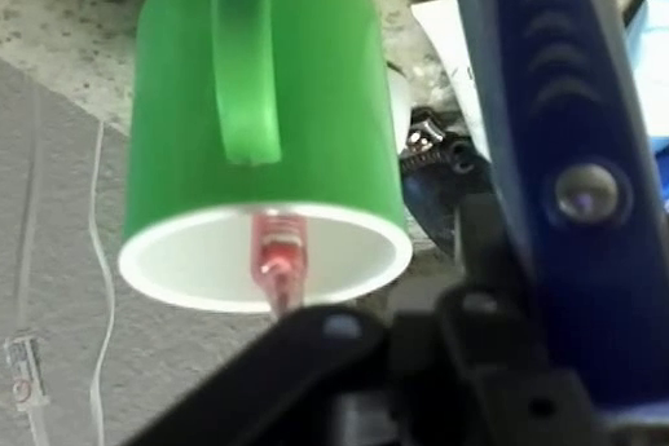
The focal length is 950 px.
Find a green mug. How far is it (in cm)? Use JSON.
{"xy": [259, 115], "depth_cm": 21.0}
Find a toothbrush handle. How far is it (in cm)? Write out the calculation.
Position in the image: (575, 180)
Endpoints: (474, 68), (621, 34)
Span in pixels = √((621 - 474)² + (68 - 34)²) = 151 px
Physical span ≈ 2.3 cm
Distance = focal length × physical span / span in pixels = 950 × 2.3 / 151 = 14.5 cm
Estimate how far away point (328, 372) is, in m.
0.11
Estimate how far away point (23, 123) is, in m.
0.69
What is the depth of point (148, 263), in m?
0.25
